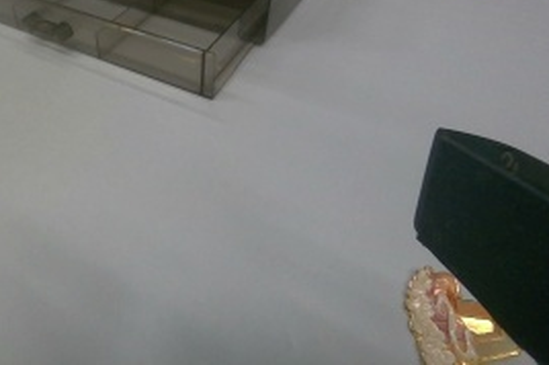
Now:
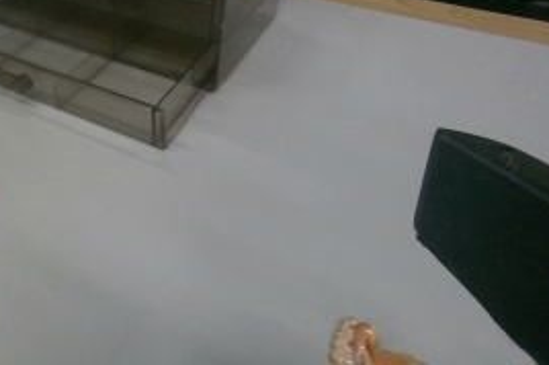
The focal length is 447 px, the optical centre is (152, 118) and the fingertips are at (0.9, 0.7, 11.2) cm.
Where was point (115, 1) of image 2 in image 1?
out of view
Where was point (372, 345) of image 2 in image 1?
[454, 295]
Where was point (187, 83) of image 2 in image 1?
[233, 34]
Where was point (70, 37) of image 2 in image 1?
out of view
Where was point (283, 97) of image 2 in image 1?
[335, 52]
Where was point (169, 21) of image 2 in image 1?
out of view
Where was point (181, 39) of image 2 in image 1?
out of view
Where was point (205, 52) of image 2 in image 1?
[255, 1]
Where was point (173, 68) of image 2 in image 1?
[217, 21]
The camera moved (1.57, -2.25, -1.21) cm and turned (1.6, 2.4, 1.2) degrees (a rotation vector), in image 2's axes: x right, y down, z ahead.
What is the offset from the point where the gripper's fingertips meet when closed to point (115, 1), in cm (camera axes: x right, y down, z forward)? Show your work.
Same point in image 1: out of view, so can't triangulate
Depth by eye ≈ 30.4 cm
Right of the camera = (x − centre x) × depth ÷ focal length = (115 − 152) × 30.4 ÷ 447 = -2.5 cm
Down from the camera = (y − centre y) × depth ÷ focal length = (1 − 118) × 30.4 ÷ 447 = -8.0 cm
Offset = (right, down, depth) − fingertips = (-2.5, -8.0, 30.4) − (0.9, 0.7, 11.2) = (-3.4, -8.7, 19.2) cm
Between the fingers? no
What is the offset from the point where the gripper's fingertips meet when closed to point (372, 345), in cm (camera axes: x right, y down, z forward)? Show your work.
Same point in image 1: (454, 295)
Lens distortion: small
Corrected for the turn = (454, 295) rotated by (-1.6, -2.4, -1.2) degrees = (434, 298)
Disparity in x = 434 − 372 = 62 px
Pixels from centre = 434 − 152 = 282 px
Depth = (focal length × move right − pixels from centre × move ahead) ÷ disparity = (447 × 1.57 − 282 × (-1.21)) ÷ 62 = (701.79 − (-341.22)) ÷ 62 = 1043.01 ÷ 62 = 16.8 cm
Right of the camera = (x − centre x) × depth ÷ focal length = (372 − 152) × 16.8 ÷ 447 = 8.3 cm
Down from the camera = (y − centre y) × depth ÷ focal length = (345 − 118) × 16.8 ÷ 447 = 8.5 cm
Offset = (right, down, depth) − fingertips = (8.3, 8.5, 16.8) − (0.9, 0.7, 11.2) = (7.4, 7.8, 5.6) cm
Between the fingers? no
